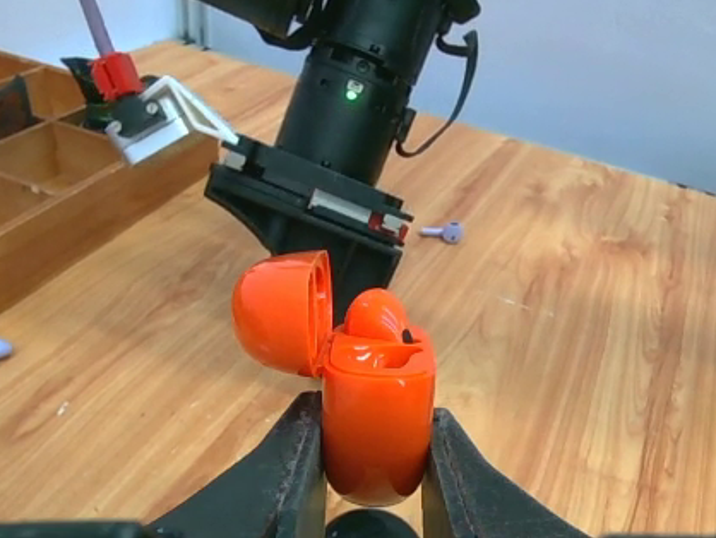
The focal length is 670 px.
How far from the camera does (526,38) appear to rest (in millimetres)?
755

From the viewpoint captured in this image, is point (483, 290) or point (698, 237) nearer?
point (483, 290)

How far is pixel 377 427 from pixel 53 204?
36.7 cm

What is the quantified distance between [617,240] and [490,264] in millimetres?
130

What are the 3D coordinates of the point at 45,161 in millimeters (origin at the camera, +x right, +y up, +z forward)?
(-236, 80, 519)

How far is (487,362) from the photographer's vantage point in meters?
0.408

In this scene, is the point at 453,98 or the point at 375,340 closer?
the point at 375,340

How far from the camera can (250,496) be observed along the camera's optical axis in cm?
8.8

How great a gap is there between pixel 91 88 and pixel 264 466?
1.523ft

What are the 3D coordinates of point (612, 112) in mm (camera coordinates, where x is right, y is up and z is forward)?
(282, 173, 749)

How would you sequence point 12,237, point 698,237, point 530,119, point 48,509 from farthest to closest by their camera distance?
point 530,119 > point 698,237 > point 12,237 > point 48,509

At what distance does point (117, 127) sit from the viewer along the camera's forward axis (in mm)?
333

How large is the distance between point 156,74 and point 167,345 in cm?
45.7

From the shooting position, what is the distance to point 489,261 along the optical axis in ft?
1.665

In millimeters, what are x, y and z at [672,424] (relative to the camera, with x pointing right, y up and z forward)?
(185, -91, 379)

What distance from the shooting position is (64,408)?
0.344m

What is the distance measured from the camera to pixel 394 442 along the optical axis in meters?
0.112

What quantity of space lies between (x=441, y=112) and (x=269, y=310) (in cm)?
75.7

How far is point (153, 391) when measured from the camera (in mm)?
361

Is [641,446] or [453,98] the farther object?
[453,98]

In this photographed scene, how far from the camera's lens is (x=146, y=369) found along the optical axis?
0.375 meters

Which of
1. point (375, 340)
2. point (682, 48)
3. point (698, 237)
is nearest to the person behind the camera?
point (375, 340)

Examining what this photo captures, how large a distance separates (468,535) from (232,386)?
0.309m
